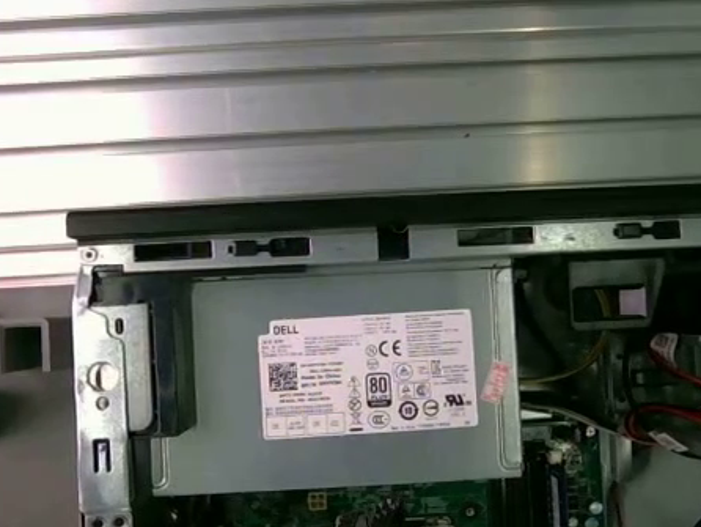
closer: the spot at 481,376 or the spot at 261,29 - The spot at 481,376
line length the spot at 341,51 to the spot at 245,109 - 2.8in
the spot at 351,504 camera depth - 13.7in
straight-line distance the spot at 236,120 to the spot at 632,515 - 13.3in
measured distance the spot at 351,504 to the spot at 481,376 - 6.5in
